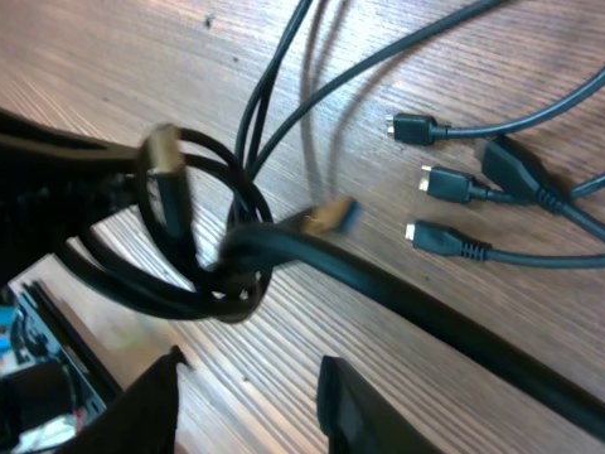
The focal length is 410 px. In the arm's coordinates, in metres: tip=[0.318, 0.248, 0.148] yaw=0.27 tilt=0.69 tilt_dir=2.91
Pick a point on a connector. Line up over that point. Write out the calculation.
Connector: at (436, 238)
Spot straight below the gripper: (426, 264)
Error right in the image ≈ 0.005 m
Error up in the image ≈ 0.015 m
Image right, in the arm's axes = (cos(yaw), sin(yaw)) = (cos(0.27), sin(0.27)) = (0.964, 0.267)
Image up, in the arm's axes = (-sin(yaw), cos(yaw)) = (-0.267, 0.964)
Move = error right × image right + error up × image up = 0.005 × (0.964, 0.267) + 0.015 × (-0.267, 0.964) = (0.001, 0.016) m
Goal = tip + move = (0.318, 0.248) + (0.001, 0.016) = (0.319, 0.264) m
Length of the move = √(0.001² + 0.016²) = 0.016 m
Lined up to begin with (within 0.02 m)? 0.016 < 0.02, so yes
